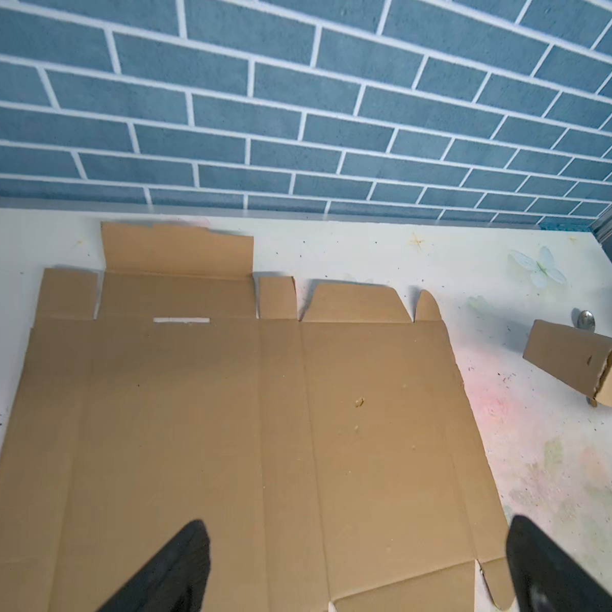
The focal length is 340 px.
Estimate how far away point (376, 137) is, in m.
0.461
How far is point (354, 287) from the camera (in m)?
0.454
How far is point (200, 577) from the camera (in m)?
0.086
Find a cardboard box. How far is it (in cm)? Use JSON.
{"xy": [288, 430], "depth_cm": 36.0}
